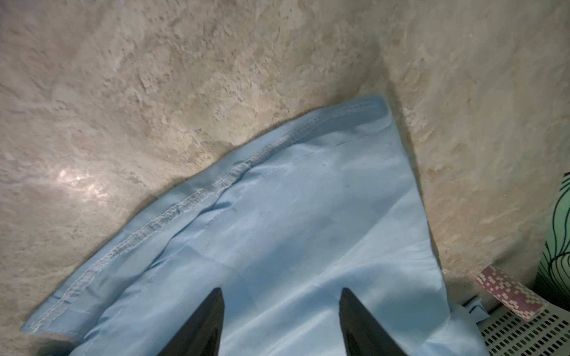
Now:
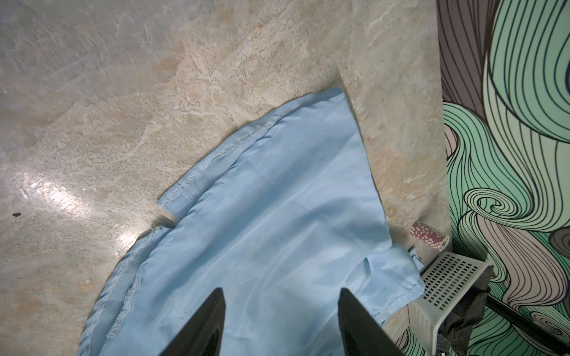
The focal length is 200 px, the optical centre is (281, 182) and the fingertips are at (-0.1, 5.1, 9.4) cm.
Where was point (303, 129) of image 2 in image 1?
[298, 183]
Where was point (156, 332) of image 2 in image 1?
out of view
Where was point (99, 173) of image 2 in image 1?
out of view
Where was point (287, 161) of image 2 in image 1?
[268, 238]
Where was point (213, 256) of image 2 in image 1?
out of view
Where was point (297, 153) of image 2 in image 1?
[288, 224]
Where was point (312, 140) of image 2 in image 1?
[317, 202]
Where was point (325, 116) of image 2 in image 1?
[344, 160]
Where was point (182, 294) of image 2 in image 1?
out of view
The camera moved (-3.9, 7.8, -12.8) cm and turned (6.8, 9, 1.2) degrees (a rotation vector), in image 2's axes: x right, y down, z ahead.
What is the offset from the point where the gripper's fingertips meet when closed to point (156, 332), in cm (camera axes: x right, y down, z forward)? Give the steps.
In image 1: out of view, so can't triangulate
Estimated depth: about 23.7 cm
Right of the camera: about -14.8 cm
Down from the camera: about 16.6 cm
Offset = (right, down, depth) - fingertips = (-14.8, 16.6, 23.7) - (-0.1, 5.1, 9.4) = (-14.7, 11.5, 14.3) cm
Between the fingers? no
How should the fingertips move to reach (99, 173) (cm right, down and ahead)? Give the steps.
In image 1: out of view, so can't triangulate
Estimated depth: about 18.2 cm
Right of the camera = (x - centre x) * depth / focal length = (99 - 281) * 18.2 / 200 = -16.6 cm
Down from the camera = (y - centre y) * depth / focal length = (173 - 182) * 18.2 / 200 = -0.8 cm
Offset = (right, down, depth) - fingertips = (-16.6, -0.8, 18.2) - (-0.1, 5.1, 9.4) = (-16.5, -5.9, 8.8) cm
Between the fingers? no
